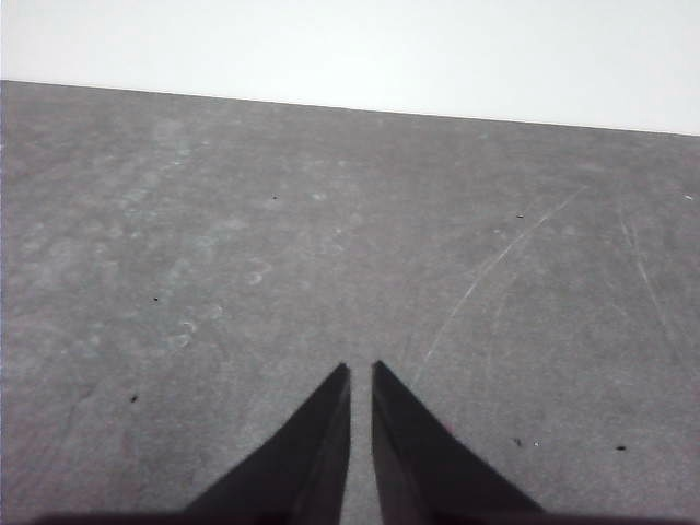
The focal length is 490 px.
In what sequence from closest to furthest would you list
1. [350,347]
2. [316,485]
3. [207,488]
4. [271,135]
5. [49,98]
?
[316,485] < [207,488] < [350,347] < [271,135] < [49,98]

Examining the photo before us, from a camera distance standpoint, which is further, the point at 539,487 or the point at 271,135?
the point at 271,135

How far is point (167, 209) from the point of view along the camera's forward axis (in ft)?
1.416

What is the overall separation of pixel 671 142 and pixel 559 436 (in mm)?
625

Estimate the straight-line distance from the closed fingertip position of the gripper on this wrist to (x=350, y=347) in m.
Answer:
0.182

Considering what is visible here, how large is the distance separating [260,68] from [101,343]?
52.0cm

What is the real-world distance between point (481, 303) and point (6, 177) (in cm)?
44.2

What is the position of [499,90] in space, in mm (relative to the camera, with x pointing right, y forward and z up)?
(199, 703, 243)

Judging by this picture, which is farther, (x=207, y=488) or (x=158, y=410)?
(x=158, y=410)

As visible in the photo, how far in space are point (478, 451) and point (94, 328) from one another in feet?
0.760

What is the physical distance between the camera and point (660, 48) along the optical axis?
26.18 inches

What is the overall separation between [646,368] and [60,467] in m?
0.327

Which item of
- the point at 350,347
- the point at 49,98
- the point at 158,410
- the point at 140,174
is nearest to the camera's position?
the point at 158,410

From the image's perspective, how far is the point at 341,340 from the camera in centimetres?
30.8

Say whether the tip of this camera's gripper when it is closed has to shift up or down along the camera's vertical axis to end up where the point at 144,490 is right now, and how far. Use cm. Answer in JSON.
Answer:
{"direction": "down", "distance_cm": 7.1}

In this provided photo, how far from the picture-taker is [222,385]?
27.0cm

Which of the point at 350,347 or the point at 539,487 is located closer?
the point at 539,487

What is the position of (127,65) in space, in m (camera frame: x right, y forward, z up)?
(-0.328, 0.703, 0.278)

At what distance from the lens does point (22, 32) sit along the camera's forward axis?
2.237ft

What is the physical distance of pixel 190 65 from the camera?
70.0 cm

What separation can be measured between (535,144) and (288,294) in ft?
1.490

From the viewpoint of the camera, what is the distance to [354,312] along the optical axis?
1.091 ft

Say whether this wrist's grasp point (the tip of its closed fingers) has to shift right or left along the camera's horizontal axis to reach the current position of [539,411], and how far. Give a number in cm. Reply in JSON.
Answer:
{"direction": "right", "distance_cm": 9.9}

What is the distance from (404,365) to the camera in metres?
0.294

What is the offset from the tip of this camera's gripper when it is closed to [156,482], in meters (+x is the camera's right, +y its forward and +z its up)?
(-0.091, 0.097, -0.069)

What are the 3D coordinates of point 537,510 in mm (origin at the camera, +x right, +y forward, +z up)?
(25, 68, -34)

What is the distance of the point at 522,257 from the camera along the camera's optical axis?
41.0cm
